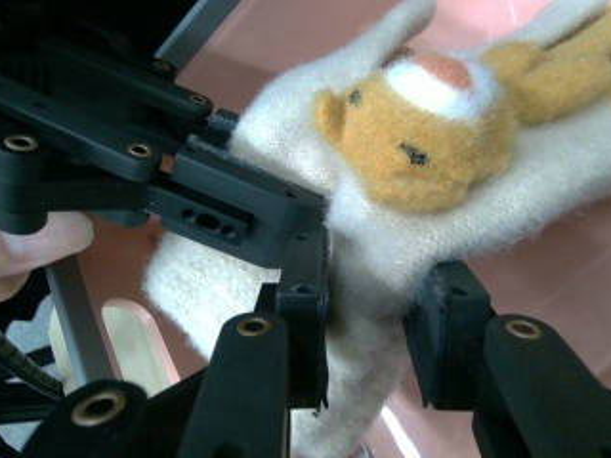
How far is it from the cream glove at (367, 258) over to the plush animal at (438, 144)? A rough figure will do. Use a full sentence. The segment joining the cream glove at (367, 258) and the plush animal at (438, 144) has a length of 3 centimetres.
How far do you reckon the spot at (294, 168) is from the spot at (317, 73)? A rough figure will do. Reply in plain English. Straight-line distance, the spot at (294, 168) to the spot at (317, 73): 3 centimetres.
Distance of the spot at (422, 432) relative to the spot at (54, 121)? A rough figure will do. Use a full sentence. Between the spot at (54, 121) and the spot at (422, 432), the distance is 16 centimetres.
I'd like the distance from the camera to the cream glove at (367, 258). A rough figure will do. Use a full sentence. The z-distance from the camera to the cream glove at (367, 258) is 9 centimetres.
